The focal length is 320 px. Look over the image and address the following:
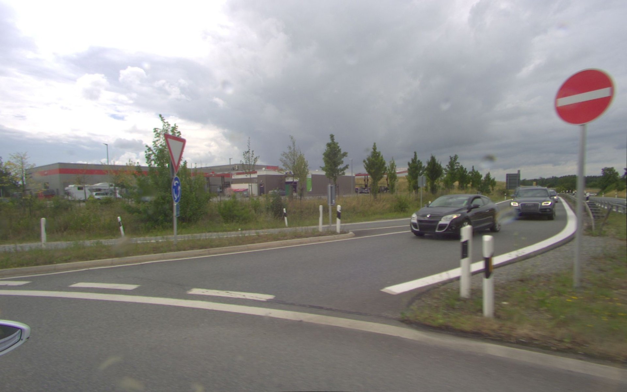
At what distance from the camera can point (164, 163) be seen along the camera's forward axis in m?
20.3

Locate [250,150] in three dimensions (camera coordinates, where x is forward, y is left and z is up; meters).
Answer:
(32.87, 6.47, 5.05)

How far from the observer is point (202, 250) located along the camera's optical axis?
862 cm

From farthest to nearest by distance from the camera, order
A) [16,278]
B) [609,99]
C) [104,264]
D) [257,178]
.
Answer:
[257,178], [104,264], [16,278], [609,99]

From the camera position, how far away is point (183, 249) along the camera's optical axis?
8.70 m

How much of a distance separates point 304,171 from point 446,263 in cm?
2708

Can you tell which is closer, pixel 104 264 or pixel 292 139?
pixel 104 264

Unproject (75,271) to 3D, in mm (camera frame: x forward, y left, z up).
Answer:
(6737, 5012, -1410)

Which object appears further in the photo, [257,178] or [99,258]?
[257,178]

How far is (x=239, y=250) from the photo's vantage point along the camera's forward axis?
9.01m

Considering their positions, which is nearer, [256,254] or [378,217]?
[256,254]

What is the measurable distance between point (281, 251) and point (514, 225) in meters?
11.2

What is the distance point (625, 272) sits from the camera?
18.6 ft

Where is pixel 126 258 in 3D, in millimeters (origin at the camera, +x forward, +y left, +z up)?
(7753, 4528, -1312)

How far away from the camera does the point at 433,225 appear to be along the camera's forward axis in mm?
10195

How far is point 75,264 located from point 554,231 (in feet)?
49.3

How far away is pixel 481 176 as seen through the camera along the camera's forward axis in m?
77.8

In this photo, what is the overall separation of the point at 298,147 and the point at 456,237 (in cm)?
2044

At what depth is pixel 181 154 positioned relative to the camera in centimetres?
949

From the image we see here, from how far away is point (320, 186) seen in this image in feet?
203

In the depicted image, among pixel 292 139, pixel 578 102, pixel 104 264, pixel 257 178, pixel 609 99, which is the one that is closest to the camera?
pixel 609 99

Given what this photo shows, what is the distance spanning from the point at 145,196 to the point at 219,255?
577 inches

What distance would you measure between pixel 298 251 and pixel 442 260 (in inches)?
144
